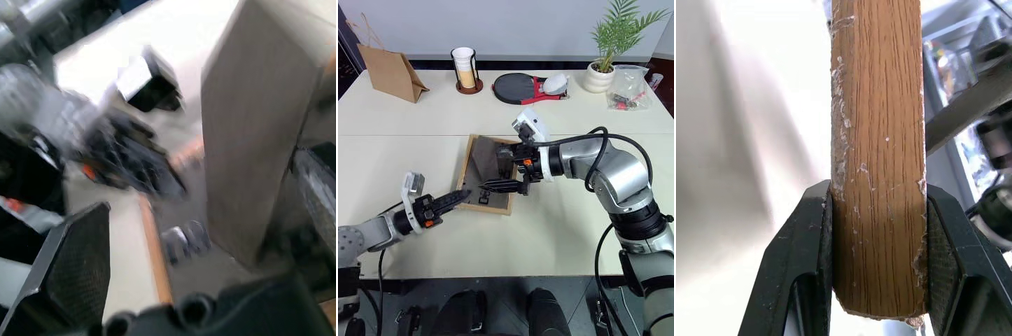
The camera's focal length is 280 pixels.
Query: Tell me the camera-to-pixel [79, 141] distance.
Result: 23.4 centimeters
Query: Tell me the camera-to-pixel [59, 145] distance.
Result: 25.0 centimeters
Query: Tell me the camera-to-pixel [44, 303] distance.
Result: 6.2 centimeters
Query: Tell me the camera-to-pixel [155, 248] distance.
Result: 24.7 centimeters
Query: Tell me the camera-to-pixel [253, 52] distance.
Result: 11.8 centimeters
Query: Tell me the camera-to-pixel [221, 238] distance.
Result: 22.3 centimeters
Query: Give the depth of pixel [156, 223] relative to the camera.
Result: 26.1 centimeters
